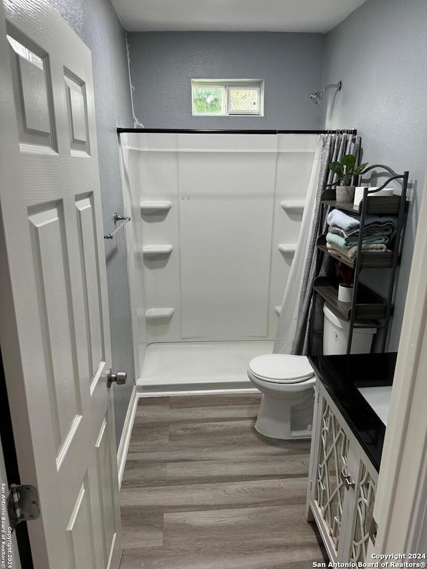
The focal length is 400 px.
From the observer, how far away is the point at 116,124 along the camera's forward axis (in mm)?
2383

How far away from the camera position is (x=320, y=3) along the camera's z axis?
231cm

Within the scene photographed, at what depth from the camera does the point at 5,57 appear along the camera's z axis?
0.62 metres

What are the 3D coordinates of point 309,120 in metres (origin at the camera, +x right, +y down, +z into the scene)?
(0.75, -1.28, 3.13)

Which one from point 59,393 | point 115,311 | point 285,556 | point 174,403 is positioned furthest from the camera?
point 174,403

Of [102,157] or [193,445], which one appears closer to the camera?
[102,157]

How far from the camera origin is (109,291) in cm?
208

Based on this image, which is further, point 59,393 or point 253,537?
point 253,537

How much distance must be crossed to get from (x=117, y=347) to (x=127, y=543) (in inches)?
37.1

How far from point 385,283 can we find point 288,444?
1.11 m

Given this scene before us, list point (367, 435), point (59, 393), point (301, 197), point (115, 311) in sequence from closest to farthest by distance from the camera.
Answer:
1. point (59, 393)
2. point (367, 435)
3. point (115, 311)
4. point (301, 197)

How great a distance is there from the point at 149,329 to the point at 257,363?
4.48 feet

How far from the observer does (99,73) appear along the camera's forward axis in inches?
75.5

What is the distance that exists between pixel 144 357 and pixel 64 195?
2.50m

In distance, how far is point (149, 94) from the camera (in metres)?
3.03

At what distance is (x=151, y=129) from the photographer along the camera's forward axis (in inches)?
94.7

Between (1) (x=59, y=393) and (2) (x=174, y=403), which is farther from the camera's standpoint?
(2) (x=174, y=403)

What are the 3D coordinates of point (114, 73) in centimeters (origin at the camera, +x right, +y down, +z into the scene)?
(-58, -123, 234)

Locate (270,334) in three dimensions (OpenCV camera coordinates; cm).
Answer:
(51, 45, 360)

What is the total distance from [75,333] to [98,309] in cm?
26

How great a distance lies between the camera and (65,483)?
0.93 meters

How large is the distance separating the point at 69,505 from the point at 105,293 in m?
0.64

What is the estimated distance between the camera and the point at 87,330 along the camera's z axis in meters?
1.13
